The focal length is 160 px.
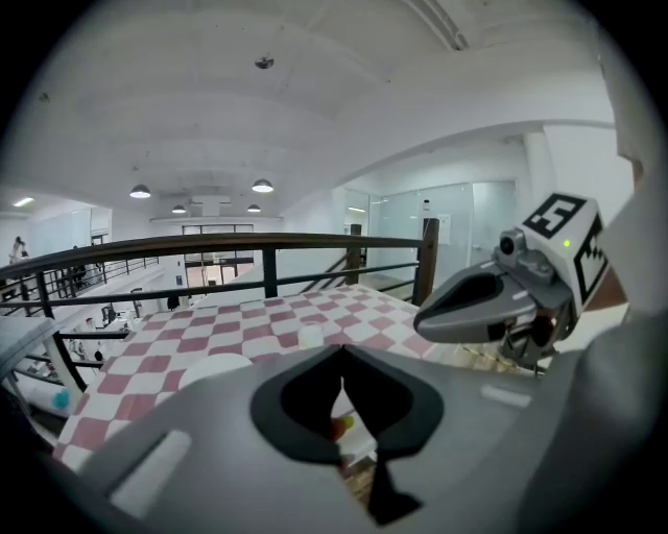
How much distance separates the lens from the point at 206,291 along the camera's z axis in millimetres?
557

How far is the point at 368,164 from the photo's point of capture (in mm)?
2057

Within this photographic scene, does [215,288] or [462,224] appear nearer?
[215,288]

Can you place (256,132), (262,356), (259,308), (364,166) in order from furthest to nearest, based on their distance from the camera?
(256,132) > (364,166) > (259,308) > (262,356)

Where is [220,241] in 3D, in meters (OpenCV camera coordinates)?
(-0.463, -0.098, 0.533)

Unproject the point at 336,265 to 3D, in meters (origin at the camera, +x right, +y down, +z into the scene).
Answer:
(-0.023, -0.011, 2.580)

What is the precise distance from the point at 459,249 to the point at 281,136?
454.3 centimetres

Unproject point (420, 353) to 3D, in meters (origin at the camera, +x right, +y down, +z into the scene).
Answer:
(0.195, 0.207, 0.321)

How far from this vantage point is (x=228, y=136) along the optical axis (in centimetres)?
238.3

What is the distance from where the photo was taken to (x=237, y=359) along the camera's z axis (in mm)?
271

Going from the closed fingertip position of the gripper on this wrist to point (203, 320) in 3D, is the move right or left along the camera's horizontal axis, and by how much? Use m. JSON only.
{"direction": "left", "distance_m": 0.450}

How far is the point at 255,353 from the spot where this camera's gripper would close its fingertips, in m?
0.318

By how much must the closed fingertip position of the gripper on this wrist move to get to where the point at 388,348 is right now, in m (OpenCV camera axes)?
(0.115, 0.148, 0.235)

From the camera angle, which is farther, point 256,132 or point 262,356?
point 256,132

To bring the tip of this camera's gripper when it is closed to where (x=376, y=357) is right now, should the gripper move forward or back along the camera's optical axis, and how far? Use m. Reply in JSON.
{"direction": "back", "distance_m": 0.028}

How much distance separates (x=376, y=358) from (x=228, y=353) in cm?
38.0

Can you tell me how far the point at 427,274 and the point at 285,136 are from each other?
13.012ft

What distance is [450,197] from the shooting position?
267.1cm

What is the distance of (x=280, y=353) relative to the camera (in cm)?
32.1

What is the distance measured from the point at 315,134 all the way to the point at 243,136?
161.4cm

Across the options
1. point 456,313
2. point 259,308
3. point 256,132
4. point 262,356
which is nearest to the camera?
point 456,313

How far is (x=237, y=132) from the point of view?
2.392 meters

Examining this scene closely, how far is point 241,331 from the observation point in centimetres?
38.8

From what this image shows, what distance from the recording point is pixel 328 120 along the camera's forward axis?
253.6cm

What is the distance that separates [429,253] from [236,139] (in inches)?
171.71

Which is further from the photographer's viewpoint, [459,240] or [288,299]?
[459,240]

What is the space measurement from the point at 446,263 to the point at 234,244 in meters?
3.538
